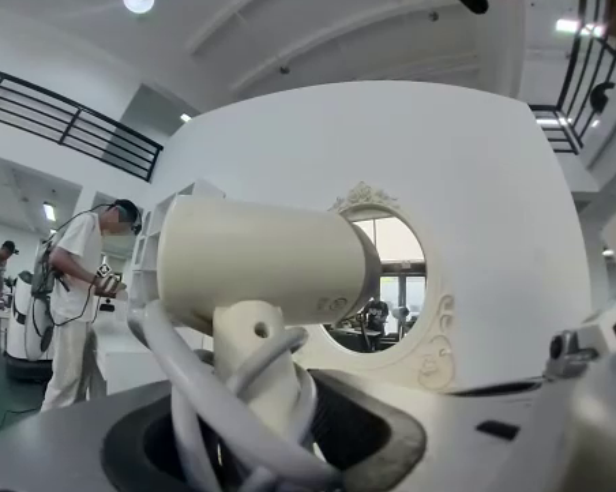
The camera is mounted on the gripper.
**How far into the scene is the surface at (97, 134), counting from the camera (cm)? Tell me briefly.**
It's about 194.3 cm away.

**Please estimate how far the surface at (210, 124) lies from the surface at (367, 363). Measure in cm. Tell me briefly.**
I'd say 257.6 cm.

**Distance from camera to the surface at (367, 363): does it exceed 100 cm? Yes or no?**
No.

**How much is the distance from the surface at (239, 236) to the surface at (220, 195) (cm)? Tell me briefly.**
About 148.2 cm apart.

